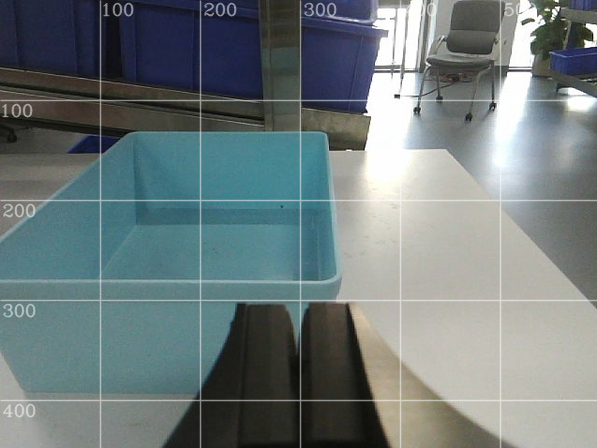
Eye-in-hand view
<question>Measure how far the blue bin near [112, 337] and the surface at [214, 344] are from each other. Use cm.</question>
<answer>About 6.7 cm.</answer>
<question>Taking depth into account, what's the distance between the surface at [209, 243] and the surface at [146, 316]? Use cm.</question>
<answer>About 22.9 cm.</answer>
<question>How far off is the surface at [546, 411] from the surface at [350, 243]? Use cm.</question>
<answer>About 25.7 cm.</answer>
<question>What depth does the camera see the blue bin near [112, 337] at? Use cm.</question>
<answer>About 31.0 cm.</answer>
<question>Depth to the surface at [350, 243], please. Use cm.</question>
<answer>About 53.5 cm.</answer>
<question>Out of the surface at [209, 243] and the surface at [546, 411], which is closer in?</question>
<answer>The surface at [546, 411].</answer>
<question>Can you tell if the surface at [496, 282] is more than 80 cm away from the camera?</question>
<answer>No.</answer>
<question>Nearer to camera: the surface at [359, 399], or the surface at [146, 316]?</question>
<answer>The surface at [359, 399].</answer>
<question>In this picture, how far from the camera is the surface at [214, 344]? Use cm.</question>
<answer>About 31.2 cm.</answer>
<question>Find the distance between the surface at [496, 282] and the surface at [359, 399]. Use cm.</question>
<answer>About 42.7 cm.</answer>
